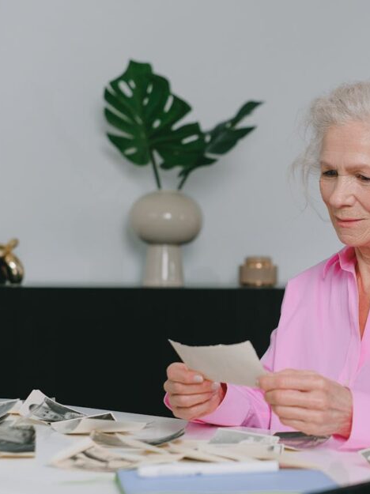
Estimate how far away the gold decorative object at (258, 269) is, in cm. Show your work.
Opposite edges: (238, 271), (277, 271)
Real size across the line of sight ≈ 15.3 cm
Apparent size = 277 − 238 = 39 px
Focal length ≈ 920 px
Distance = focal length × real size / apparent size = 920 × 15.3 / 39 = 360.9 cm
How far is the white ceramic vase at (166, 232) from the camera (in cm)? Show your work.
Opposite edges: (164, 189), (164, 287)
Real size across the line of sight ≈ 37.1 cm
Apparent size = 287 − 189 = 98 px
Distance = focal length × real size / apparent size = 920 × 37.1 / 98 = 348.3 cm
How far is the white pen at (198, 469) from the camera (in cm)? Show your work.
Opposite edges: (136, 470), (279, 465)
Real size across the line of sight ≈ 18.1 cm
Apparent size = √((279 − 136)² + (470 − 465)²) = 143 px
Distance = focal length × real size / apparent size = 920 × 18.1 / 143 = 116.4 cm
